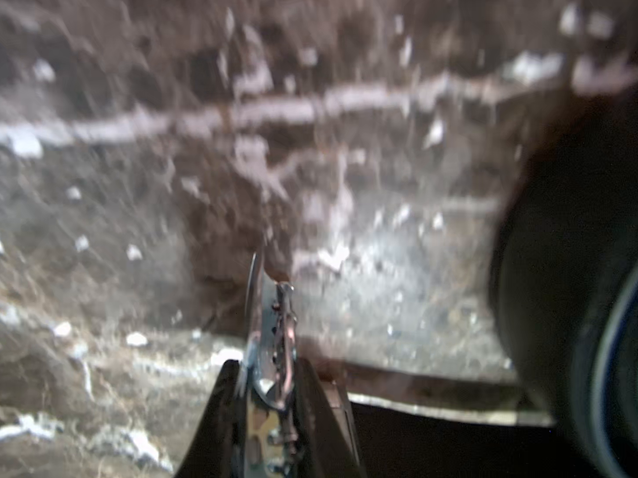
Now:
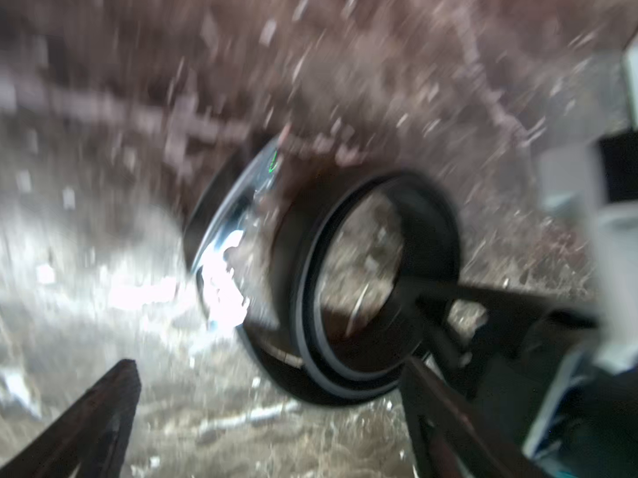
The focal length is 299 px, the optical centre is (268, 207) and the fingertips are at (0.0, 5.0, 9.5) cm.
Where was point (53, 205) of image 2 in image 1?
[119, 263]
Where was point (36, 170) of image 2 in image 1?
[89, 227]
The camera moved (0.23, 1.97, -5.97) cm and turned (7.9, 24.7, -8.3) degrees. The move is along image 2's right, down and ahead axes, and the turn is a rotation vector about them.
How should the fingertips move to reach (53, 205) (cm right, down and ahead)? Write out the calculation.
Match in image 1: (119, 263)
Lens distortion: small
With the camera's turn undone = (119, 263) rotated by (-7.9, -24.7, 8.3) degrees = (-132, 297)
Parallax in x = -132 - 53 = -185 px
Pixels from centre = -132 - 268 = -400 px
Depth = (focal length × move right - pixels from centre × move ahead) / parallax = (299 × 0.23 - (-400) × (-5.97)) / (-185) = (68.77 - 2388) / (-185) = -2319.23 / (-185) = 12.5 cm
Right of the camera = (x - centre x) × depth / focal length = (53 - 268) × 12.5 / 299 = -9.0 cm
Down from the camera = (y - centre y) × depth / focal length = (205 - 207) × 12.5 / 299 = -0.1 cm
Offset = (right, down, depth) - fingertips = (-9.0, -0.1, 12.5) - (0.0, 5.0, 9.5) = (-9.0, -5.1, 3.0) cm
Would the fingertips close on that exact spot? no
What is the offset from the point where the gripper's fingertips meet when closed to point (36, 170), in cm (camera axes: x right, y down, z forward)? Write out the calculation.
Match in image 1: (89, 227)
Lens distortion: small
With the camera's turn undone = (89, 227) rotated by (-7.9, -24.7, 8.3) degrees = (-181, 238)
Parallax in x = -181 - 36 = -217 px
Pixels from centre = -181 - 268 = -449 px
Depth = (focal length × move right - pixels from centre × move ahead) / parallax = (299 × 0.23 - (-449) × (-5.97)) / (-217) = (68.77 - 2680.53) / (-217) = -2611.76 / (-217) = 12.0 cm
Right of the camera = (x - centre x) × depth / focal length = (36 - 268) × 12.0 / 299 = -9.3 cm
Down from the camera = (y - centre y) × depth / focal length = (170 - 207) × 12.0 / 299 = -1.5 cm
Offset = (right, down, depth) - fingertips = (-9.3, -1.5, 12.0) - (0.0, 5.0, 9.5) = (-9.3, -6.5, 2.5) cm
Would the fingertips close on that exact spot? no
